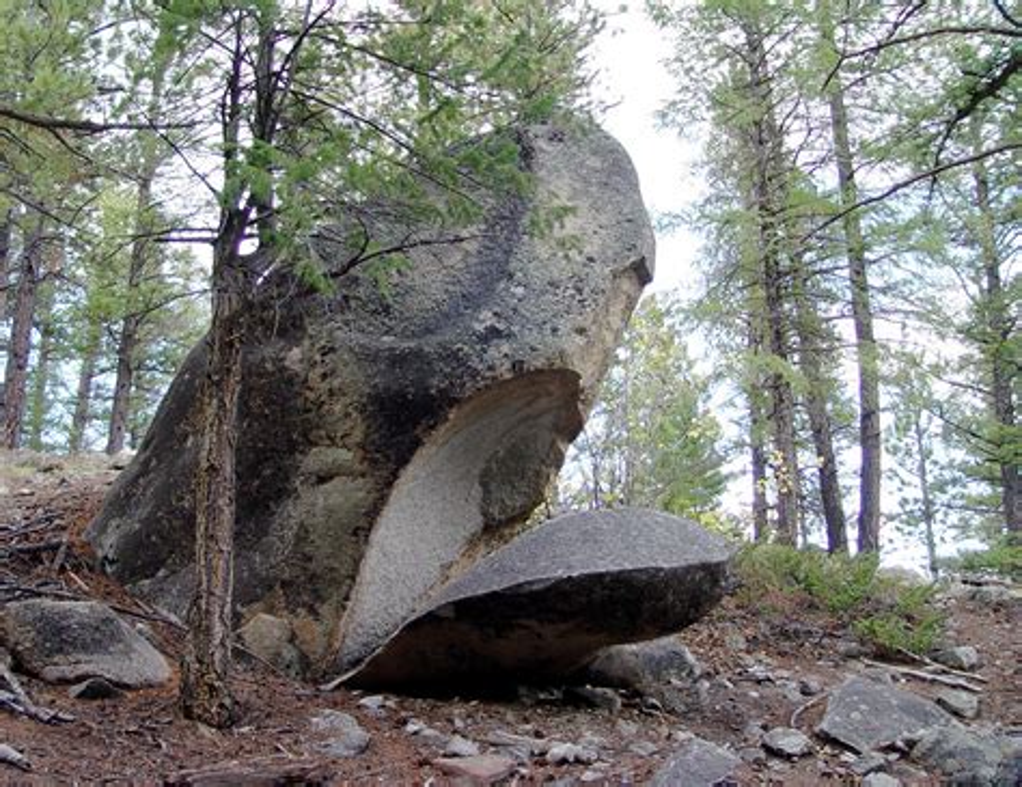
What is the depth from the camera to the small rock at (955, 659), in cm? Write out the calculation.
Edge pixels: (931, 656), (979, 656)
Actual size across the view: about 38.9 cm
Size in the image = 979 - 931 = 48 px
Focal length: about 860 px
Depth = focal length * actual size / size in the image = 860 * 38.9 / 48 = 697.0 cm
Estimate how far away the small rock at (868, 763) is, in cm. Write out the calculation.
Edge pixels: (850, 768), (886, 757)
Actual size across the view: about 19.9 cm
Size in the image = sqrt((886 - 850)^2 + (768 - 757)^2) = 38 px
Depth = focal length * actual size / size in the image = 860 * 19.9 / 38 = 450.4 cm
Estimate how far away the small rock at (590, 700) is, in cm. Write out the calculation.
Edge pixels: (565, 690), (622, 703)
Actual size across the view: about 36.0 cm
Size in the image = sqrt((622 - 565)^2 + (703 - 690)^2) = 58 px
Depth = focal length * actual size / size in the image = 860 * 36.0 / 58 = 533.8 cm
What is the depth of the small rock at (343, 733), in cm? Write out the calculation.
Edge pixels: (312, 735), (370, 735)
Actual size across the view: about 28.2 cm
Size in the image = 370 - 312 = 58 px
Depth = focal length * actual size / size in the image = 860 * 28.2 / 58 = 418.1 cm
